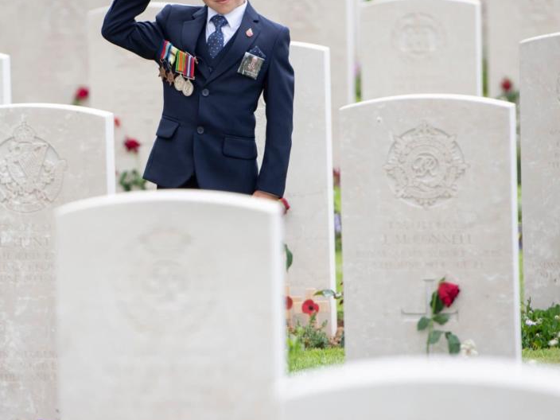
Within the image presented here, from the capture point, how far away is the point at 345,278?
973 centimetres

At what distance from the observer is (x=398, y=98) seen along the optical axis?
9.54 m

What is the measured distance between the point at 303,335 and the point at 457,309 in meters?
3.03

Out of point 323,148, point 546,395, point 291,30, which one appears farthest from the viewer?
point 291,30

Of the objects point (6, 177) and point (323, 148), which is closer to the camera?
point (6, 177)

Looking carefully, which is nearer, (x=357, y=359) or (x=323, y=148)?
(x=357, y=359)

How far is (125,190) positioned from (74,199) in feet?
18.0

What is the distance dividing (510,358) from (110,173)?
62.6 inches

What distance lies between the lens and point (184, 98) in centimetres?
1007

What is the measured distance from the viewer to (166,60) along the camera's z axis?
394 inches

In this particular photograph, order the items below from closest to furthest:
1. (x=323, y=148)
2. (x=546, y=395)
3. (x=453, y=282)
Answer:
(x=546, y=395)
(x=453, y=282)
(x=323, y=148)

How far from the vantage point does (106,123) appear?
9.65m

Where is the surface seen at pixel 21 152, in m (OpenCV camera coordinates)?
(-0.93, -0.21, 9.74)

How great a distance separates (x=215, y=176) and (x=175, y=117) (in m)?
0.30

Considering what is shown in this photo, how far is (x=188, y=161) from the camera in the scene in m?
10.0

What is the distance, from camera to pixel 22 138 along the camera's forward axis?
973 cm

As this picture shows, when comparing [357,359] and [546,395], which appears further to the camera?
[357,359]

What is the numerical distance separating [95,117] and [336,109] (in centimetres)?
735

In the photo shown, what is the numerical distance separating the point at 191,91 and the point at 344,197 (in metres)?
0.77

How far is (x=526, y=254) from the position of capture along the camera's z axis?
41.7ft

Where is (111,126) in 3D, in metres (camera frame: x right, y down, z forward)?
(-0.61, -0.30, 9.74)

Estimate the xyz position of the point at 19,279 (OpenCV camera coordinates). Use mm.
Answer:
(-946, 253, 9815)

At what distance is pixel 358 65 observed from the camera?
67.5 ft
